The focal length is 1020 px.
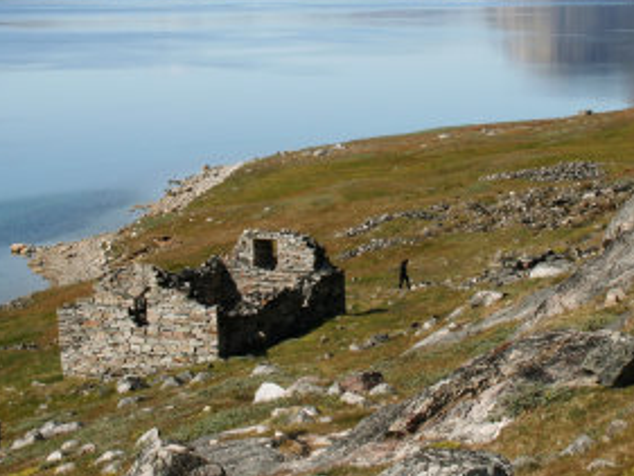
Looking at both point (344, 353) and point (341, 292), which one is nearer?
point (344, 353)

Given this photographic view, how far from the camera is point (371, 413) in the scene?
81.4 feet

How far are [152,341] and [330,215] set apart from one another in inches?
1412

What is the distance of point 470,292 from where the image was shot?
46.1m

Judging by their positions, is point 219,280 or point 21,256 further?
point 21,256

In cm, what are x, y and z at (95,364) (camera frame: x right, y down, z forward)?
(-882, 505, 4228)

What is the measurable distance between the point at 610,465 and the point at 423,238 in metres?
46.1

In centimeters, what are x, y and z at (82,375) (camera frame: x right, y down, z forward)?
(-949, 557, 4293)

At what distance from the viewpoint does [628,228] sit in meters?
42.1

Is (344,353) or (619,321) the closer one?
(619,321)

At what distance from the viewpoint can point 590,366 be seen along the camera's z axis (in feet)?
70.1

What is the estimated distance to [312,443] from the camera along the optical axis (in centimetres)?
2422

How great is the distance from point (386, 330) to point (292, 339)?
4173 millimetres

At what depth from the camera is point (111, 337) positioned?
4176cm

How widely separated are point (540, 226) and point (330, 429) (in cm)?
3502

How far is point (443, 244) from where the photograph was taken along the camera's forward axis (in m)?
59.5

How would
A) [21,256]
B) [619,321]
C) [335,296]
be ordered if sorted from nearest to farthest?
[619,321]
[335,296]
[21,256]

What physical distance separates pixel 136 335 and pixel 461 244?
23.3 metres

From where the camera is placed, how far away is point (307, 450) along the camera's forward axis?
23.8 metres

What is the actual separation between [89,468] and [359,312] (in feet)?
68.0

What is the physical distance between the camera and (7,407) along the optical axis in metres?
40.3

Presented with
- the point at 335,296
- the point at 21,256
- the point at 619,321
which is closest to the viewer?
the point at 619,321

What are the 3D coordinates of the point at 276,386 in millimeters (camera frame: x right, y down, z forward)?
(-1177, 4413, 30867)
